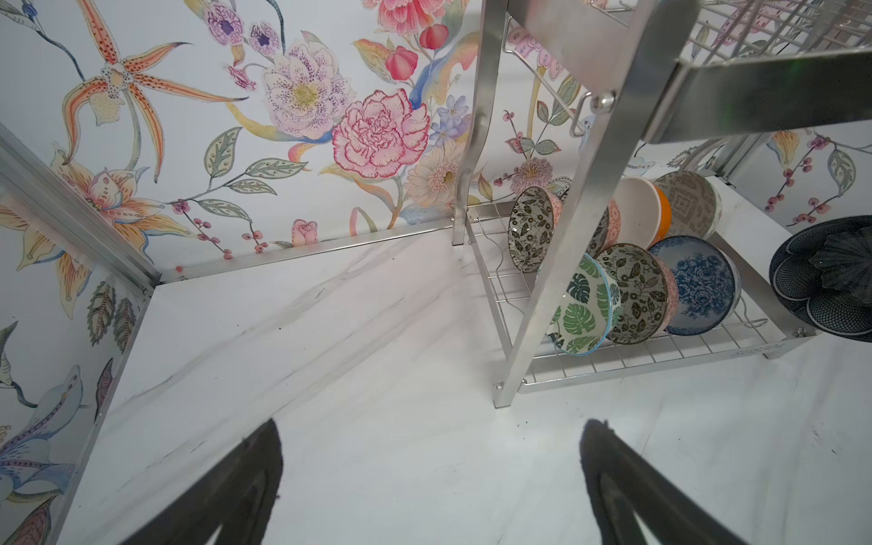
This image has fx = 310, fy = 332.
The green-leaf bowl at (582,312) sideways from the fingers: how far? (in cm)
About 18.6 centimeters right, I think.
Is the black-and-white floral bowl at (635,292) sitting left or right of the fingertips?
Right!
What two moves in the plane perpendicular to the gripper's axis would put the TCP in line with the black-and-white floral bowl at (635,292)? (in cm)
The gripper should go 24.1 centimeters right and 10.2 centimeters down.
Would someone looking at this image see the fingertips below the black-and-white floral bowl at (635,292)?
Yes.
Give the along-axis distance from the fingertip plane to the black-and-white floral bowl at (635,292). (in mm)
About 246 millimeters.
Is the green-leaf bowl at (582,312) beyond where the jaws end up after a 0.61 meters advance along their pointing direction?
No.
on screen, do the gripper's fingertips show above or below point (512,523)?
The gripper's fingertips appear above point (512,523) in the photo.
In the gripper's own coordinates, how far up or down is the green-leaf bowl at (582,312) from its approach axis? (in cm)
The TCP, moving up or down in gripper coordinates to center on the green-leaf bowl at (582,312), needs to go 13.1 centimeters down.
